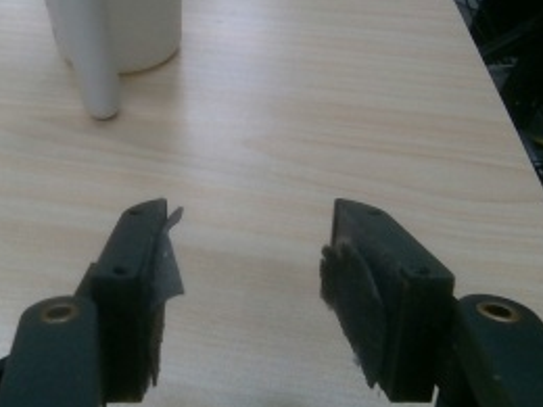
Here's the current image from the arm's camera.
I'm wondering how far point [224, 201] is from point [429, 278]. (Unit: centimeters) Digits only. 11.8
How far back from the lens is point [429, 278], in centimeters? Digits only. 7.3
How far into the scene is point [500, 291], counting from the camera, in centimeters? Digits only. 16.9
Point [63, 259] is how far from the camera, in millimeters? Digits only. 154
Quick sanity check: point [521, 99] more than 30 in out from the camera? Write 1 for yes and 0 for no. 1
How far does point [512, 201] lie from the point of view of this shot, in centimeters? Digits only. 20.0
